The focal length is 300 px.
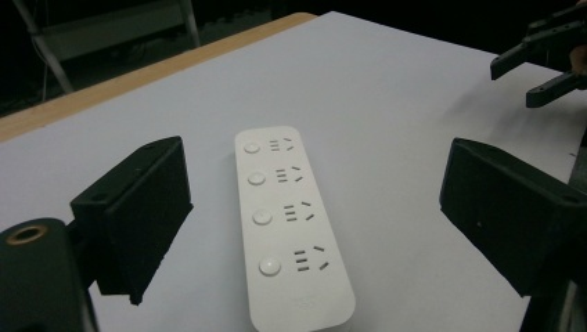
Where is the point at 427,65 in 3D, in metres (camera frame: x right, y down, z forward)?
(0.223, -0.168, 0.499)

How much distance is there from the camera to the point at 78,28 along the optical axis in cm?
140.9

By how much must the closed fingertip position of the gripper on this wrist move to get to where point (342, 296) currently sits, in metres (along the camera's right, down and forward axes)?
(0.021, 0.081, 0.080)

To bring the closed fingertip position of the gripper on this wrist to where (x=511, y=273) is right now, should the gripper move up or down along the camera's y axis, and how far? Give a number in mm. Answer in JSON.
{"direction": "down", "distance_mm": 24}

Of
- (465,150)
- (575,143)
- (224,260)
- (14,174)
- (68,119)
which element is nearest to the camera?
(465,150)

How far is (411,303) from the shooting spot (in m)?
0.218

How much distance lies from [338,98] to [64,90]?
1585mm

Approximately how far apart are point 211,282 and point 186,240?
0.047 metres

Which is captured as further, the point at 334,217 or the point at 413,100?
the point at 413,100

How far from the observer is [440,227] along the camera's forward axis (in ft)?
0.872

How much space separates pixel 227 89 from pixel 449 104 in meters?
0.314

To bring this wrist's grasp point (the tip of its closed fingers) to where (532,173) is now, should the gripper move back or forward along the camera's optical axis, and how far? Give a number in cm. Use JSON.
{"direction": "back", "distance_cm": 4.0}

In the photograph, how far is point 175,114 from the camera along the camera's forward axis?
0.393m

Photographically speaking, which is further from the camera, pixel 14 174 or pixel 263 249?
pixel 14 174

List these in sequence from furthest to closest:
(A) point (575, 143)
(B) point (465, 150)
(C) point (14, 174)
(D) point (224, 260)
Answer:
(A) point (575, 143) → (C) point (14, 174) → (D) point (224, 260) → (B) point (465, 150)

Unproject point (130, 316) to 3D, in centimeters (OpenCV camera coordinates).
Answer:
(-11.5, 10.6, 21.1)

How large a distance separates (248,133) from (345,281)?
0.587 ft

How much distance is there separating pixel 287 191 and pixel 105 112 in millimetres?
296

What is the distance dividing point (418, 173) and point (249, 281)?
0.210 meters

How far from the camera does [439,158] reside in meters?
0.332

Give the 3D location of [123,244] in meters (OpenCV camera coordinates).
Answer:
(-0.037, 0.017, 0.065)

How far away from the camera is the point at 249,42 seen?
2.001 feet

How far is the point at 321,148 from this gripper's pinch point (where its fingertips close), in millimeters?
234

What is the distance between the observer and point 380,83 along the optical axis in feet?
1.489

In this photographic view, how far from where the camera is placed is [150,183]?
75 mm

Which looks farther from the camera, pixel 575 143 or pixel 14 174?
pixel 575 143

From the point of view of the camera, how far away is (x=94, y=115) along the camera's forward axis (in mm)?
391
